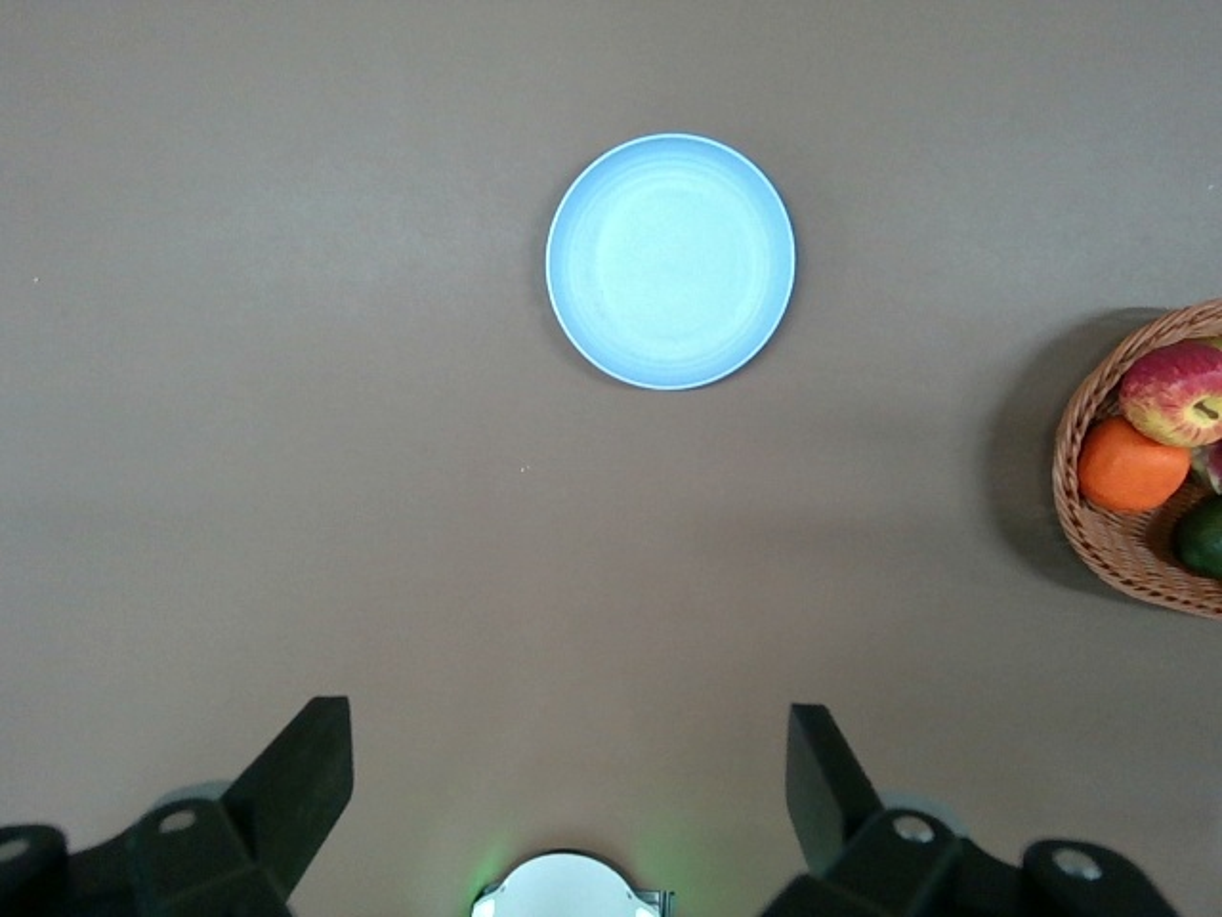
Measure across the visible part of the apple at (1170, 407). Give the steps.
Physical size ≈ 7.0 cm
Edges: (1170, 346), (1170, 444)
Size in the image = 444 - 346 = 98 px
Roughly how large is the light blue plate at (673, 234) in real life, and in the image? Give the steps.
Physical size ≈ 19.8 cm
Edges: (671, 134), (671, 388)
Size in the image = 388 - 134 = 254 px
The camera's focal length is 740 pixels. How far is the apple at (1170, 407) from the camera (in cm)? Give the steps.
Depth = focal length * physical size / size in the image = 740 * 7.0 / 98 = 52.9 cm
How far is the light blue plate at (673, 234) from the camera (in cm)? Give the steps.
Depth = focal length * physical size / size in the image = 740 * 19.8 / 254 = 57.7 cm
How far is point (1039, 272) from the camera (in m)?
0.601
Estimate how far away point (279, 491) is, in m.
0.667
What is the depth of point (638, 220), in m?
0.600
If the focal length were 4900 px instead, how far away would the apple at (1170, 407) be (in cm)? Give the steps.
Depth = focal length * physical size / size in the image = 4900 * 7.0 / 98 = 350.0 cm
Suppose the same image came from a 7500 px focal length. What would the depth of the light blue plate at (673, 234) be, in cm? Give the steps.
Depth = focal length * physical size / size in the image = 7500 * 19.8 / 254 = 584.6 cm
